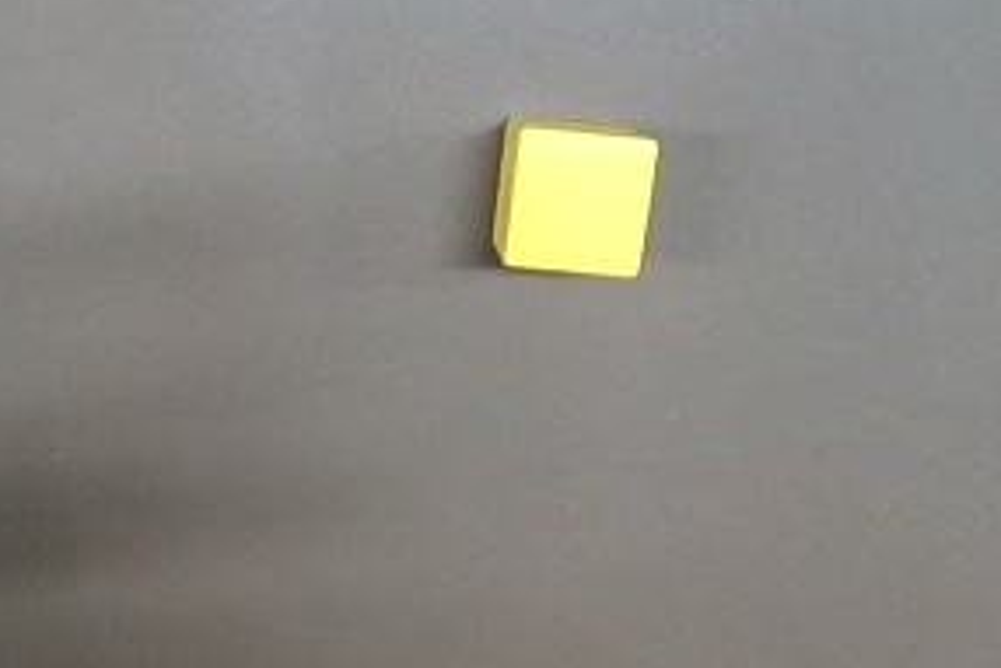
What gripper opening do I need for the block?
5.6 centimeters
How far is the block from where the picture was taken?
48.0 centimeters
